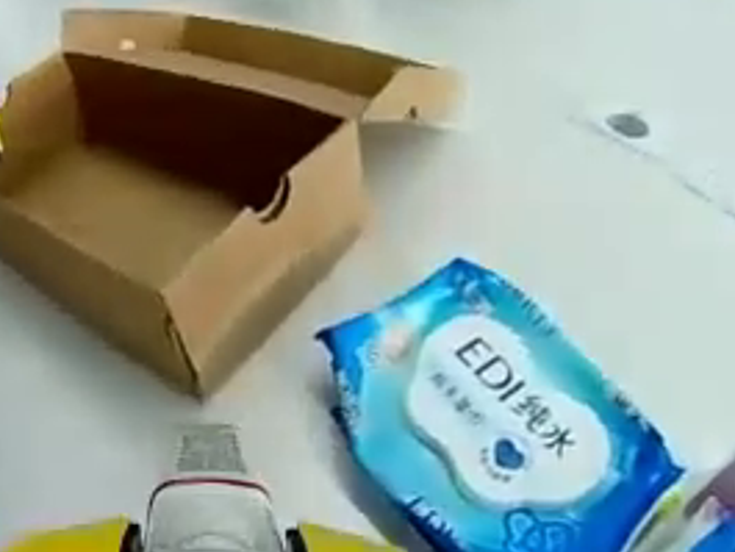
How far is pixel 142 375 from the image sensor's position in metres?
0.314

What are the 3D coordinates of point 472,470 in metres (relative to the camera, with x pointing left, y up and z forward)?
(-0.049, -0.083, 0.244)

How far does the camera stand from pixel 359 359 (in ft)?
0.905

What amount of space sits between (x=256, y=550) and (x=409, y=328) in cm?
20.6

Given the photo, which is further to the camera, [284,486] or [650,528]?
[284,486]

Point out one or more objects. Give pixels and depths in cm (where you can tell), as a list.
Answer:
- blue wipes pack [489, 423]: 26.0 cm
- clear cap [214, 536]

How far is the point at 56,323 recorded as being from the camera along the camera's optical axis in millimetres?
340

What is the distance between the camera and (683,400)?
299mm

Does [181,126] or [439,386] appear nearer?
[439,386]

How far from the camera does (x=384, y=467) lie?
252 millimetres

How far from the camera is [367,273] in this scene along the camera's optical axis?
36.6 centimetres

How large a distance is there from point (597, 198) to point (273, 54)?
0.310 m

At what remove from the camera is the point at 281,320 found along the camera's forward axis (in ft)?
1.110

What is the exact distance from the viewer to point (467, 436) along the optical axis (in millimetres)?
255

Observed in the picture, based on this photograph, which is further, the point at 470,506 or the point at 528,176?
the point at 528,176

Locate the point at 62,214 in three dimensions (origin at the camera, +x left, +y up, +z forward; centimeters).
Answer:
(23.3, 4.7, 40.5)

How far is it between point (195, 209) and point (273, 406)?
0.171 m

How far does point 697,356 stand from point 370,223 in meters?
0.235
